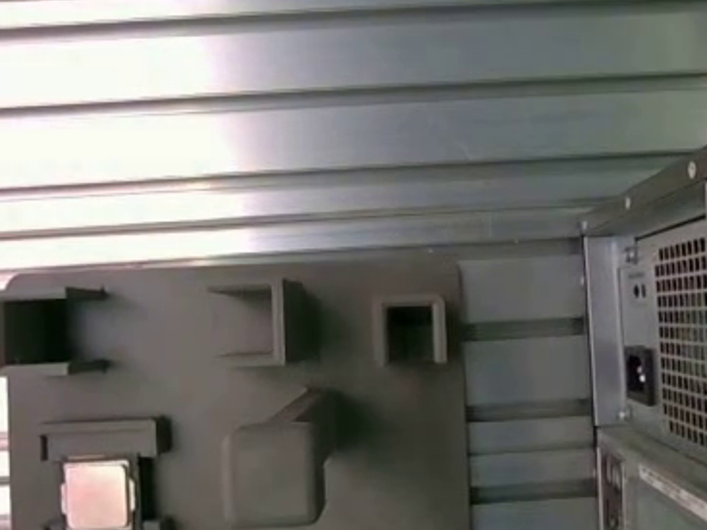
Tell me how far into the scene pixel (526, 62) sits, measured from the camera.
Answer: Close to 37.9 cm.
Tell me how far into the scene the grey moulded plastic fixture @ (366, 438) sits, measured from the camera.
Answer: Close to 36.6 cm.
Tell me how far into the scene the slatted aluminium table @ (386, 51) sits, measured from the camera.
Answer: Close to 38.4 cm.
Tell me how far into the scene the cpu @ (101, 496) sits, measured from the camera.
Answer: Close to 35.9 cm.
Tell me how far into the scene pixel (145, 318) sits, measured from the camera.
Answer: Close to 37.8 cm.
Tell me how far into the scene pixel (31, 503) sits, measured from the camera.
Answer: Close to 37.5 cm.
